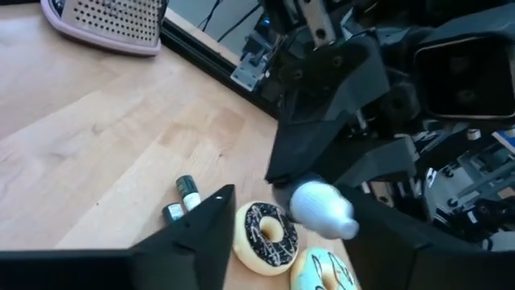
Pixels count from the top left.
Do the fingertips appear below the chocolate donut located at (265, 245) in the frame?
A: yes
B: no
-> B
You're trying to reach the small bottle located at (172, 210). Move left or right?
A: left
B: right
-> A
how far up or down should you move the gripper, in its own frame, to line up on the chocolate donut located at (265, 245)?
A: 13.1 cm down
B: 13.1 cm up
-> A
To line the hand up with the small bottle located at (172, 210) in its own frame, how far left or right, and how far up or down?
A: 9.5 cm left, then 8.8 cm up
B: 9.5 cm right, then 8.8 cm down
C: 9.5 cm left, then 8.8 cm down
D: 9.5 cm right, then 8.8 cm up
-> C
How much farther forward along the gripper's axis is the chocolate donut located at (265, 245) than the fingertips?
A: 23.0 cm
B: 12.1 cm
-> B
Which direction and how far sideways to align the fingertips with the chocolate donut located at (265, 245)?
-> 0.4 cm left.
